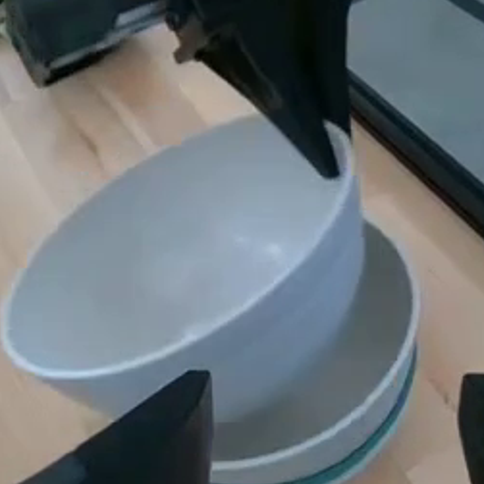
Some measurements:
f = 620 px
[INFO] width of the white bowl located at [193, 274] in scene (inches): 5.6
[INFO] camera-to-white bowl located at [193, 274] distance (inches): 12.4
